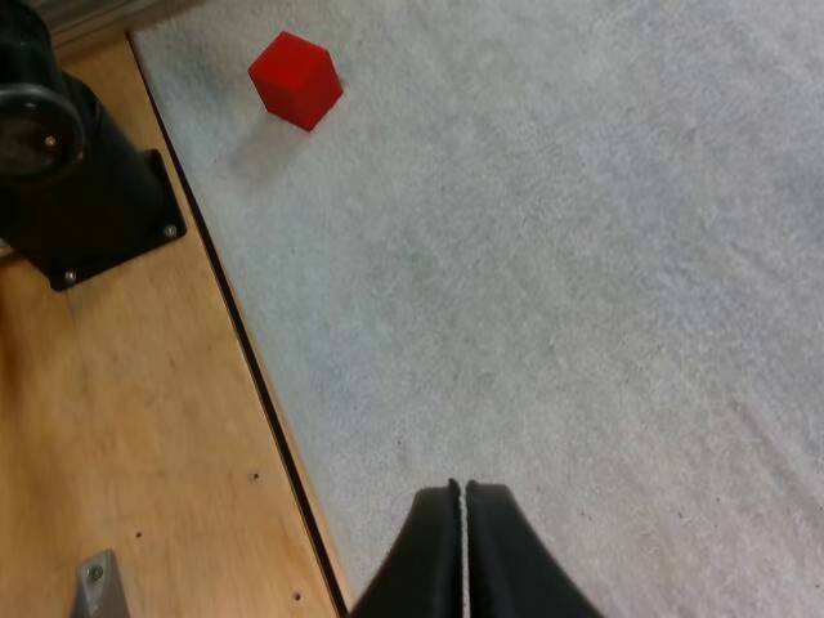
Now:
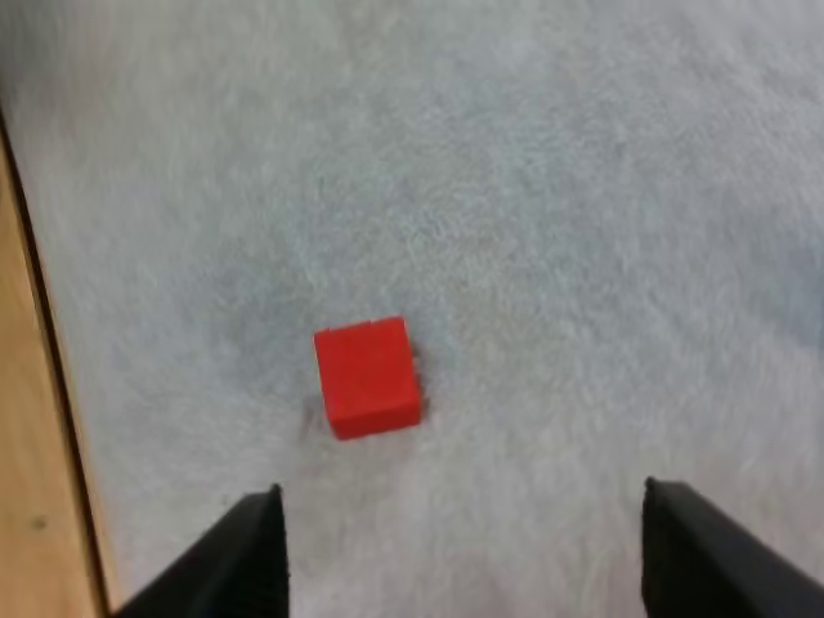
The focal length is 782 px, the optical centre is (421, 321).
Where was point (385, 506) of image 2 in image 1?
[529, 434]
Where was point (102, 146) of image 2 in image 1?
[264, 184]
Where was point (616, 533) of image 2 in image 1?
[728, 438]
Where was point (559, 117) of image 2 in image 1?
[635, 115]
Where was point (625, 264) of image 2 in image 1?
[707, 224]
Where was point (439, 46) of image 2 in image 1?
[526, 73]
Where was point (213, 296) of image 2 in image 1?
[366, 287]
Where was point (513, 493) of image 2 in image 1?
[635, 415]
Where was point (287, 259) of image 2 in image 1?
[423, 252]
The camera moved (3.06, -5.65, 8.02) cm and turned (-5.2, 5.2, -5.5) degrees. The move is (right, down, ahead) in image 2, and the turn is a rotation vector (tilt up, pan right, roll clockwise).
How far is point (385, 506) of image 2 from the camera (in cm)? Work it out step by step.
Match in image 1: (529, 434)
Lens distortion: small
Corrected for the turn = (529, 434) rotated by (5.2, -5.2, 5.5) degrees = (449, 368)
Parallax in y = 368 - 506 = -138 px
Pixels from centre = 368 - 321 = 47 px
Depth = (focal length × move down - pixels from centre × move ahead) / parallax = (782 × (-5.65) - 47 × 8.02) / (-138) = (-4418.3 - 376.94) / (-138) = -4795.24 / (-138) = 34.7 cm
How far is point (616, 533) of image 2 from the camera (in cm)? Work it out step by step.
Match in image 1: (728, 438)
Lens distortion: small
Corrected for the turn = (728, 438) rotated by (5.2, -5.2, 5.5) degrees = (637, 388)
Parallax in y = 388 - 533 = -145 px
Pixels from centre = 388 - 321 = 67 px
Depth = (focal length × move down - pixels from centre × move ahead) / parallax = (782 × (-5.65) - 67 × 8.02) / (-145) = (-4418.3 - 537.34) / (-145) = -4955.64 / (-145) = 34.2 cm
